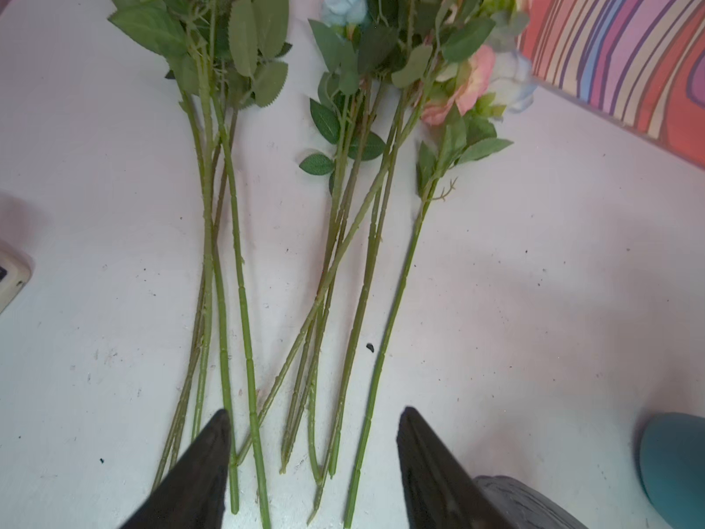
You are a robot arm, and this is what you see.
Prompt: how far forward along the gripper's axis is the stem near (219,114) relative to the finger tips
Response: 20 centimetres

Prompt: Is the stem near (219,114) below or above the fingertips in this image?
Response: Above

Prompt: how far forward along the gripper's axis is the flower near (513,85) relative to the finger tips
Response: 27 centimetres

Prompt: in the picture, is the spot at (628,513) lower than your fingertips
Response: Yes

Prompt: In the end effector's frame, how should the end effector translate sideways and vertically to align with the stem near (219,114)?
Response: Left by 7 centimetres, up by 8 centimetres

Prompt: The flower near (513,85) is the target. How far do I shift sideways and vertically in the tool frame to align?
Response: Right by 20 centimetres, up by 10 centimetres

